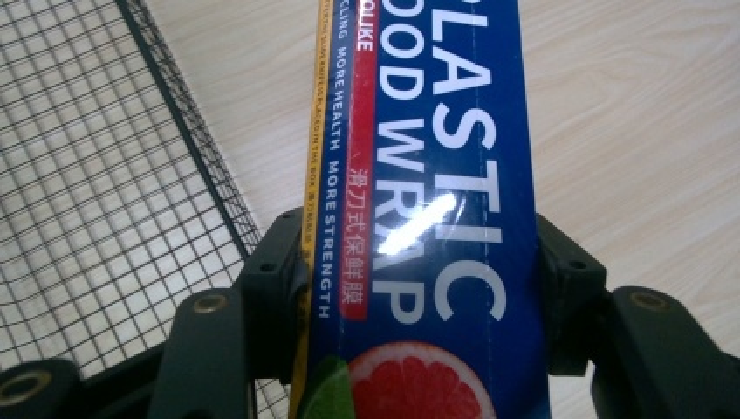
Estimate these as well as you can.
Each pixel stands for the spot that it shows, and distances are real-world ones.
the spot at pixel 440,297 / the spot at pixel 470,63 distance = 57 millimetres
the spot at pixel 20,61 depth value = 245 millimetres
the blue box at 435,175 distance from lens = 83 millimetres
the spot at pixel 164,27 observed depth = 256 millimetres
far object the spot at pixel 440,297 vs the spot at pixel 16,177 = the spot at pixel 16,177
